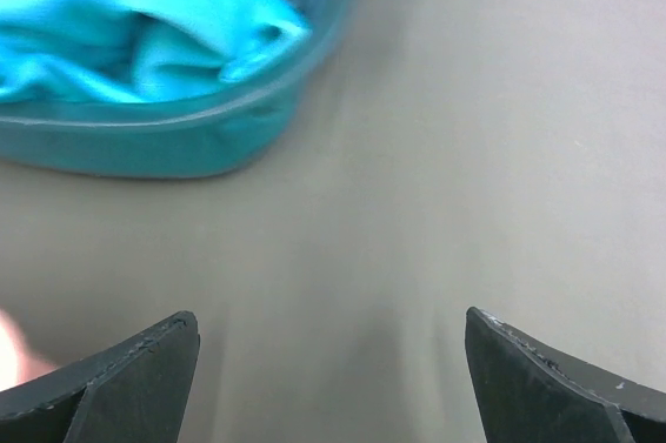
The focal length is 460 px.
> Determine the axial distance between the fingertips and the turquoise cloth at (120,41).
7.8 centimeters
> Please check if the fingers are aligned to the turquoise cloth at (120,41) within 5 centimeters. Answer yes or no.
No
